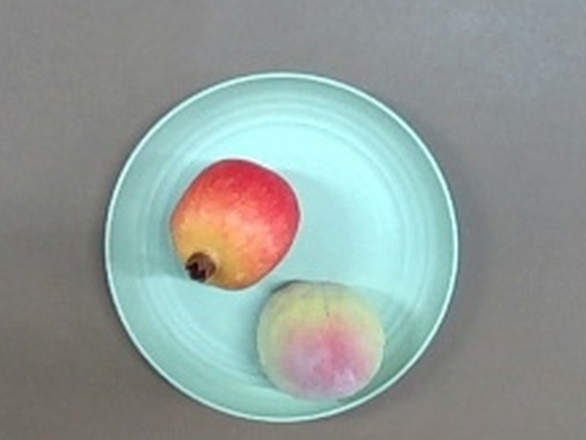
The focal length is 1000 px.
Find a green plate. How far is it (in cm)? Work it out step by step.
Position in the image: (379, 217)
Edges: (106, 247), (456, 247)
Apparent size = 456 - 106 = 350 px
Physical size: about 22.6 cm
Distance = focal length * physical size / apparent size = 1000 * 22.6 / 350 = 64.6 cm
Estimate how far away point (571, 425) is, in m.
0.676
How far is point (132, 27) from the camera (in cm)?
63.8
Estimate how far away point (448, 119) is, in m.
0.647
